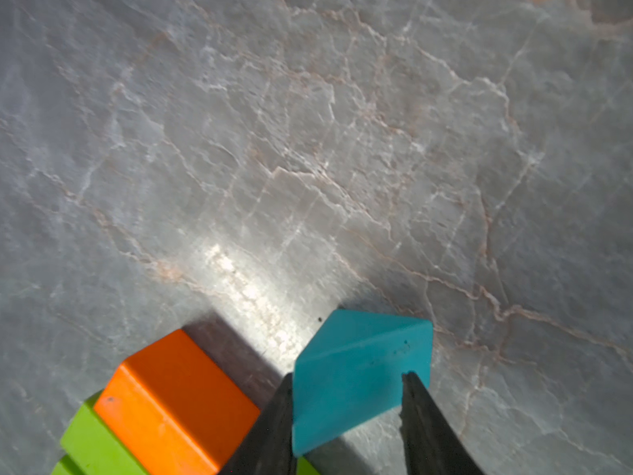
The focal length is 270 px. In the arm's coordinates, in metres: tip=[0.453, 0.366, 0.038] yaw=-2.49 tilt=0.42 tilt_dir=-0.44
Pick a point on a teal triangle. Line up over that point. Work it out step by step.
Teal triangle: at (361, 349)
Going straight down, the gripper lands at: (348, 391)
Gap right in the picture ≈ 0.004 m
Gap up in the picture ≈ 0.017 m
Picture right, in the arm's axes = (cos(yaw), sin(yaw)) = (cos(-2.49), sin(-2.49)) = (-0.795, -0.606)
Picture up, in the arm's axes = (-sin(yaw), cos(yaw)) = (0.606, -0.795)
Move = gap right × picture right + gap up × picture up = 0.004 × (-0.795, -0.606) + 0.017 × (0.606, -0.795) = (0.007, -0.016) m
New position = tip + move = (0.453, 0.366) + (0.007, -0.016) = (0.460, 0.350) m
Distance to move = √(0.007² + (-0.016)²) = 0.017 m
Lined up already (within 0.02 m)? 0.017 < 0.02, so yes
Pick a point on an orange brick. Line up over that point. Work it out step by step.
Orange brick: at (172, 399)
Going straight down, the gripper lands at: (348, 391)
Gap right in the picture ≈ -0.073 m
Gap up in the picture ≈ -0.013 m
Picture right, in the arm's axes = (cos(yaw), sin(yaw)) = (cos(-2.49), sin(-2.49)) = (-0.795, -0.606)
Picture up, in the arm's axes = (-sin(yaw), cos(yaw)) = (0.606, -0.795)
Move = gap right × picture right + gap up × picture up = -0.073 × (-0.795, -0.606) + (-0.013) × (0.606, -0.795) = (0.050, 0.055) m
New position = tip + move = (0.453, 0.366) + (0.050, 0.055) = (0.503, 0.421) m
Distance to move = √(0.050² + 0.055²) = 0.074 m
Lined up already (within 0.02 m)? 0.074 ≥ 0.02, so no
